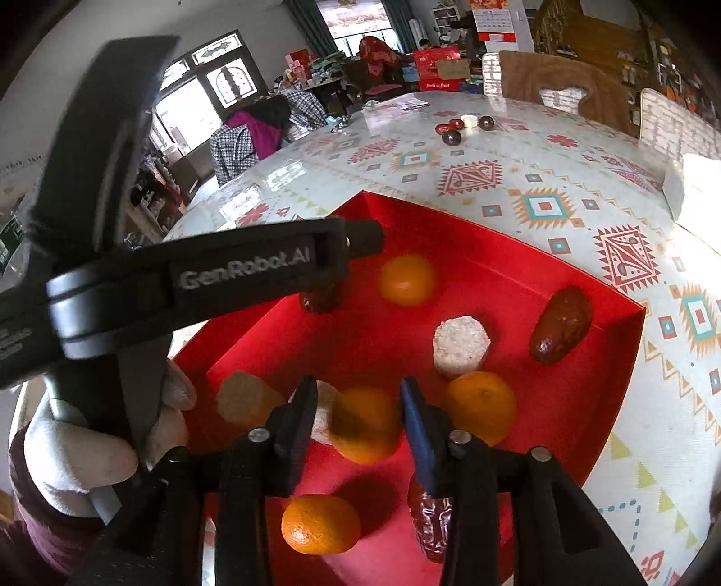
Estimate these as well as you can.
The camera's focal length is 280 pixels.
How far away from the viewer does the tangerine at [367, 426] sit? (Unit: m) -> 0.104
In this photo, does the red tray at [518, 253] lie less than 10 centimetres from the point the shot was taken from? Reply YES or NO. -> NO
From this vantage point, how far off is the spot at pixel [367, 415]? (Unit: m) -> 0.105
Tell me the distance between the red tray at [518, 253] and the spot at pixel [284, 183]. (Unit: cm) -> 38.0
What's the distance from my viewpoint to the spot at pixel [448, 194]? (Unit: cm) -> 25.0
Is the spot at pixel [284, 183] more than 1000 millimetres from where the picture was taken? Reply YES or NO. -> NO
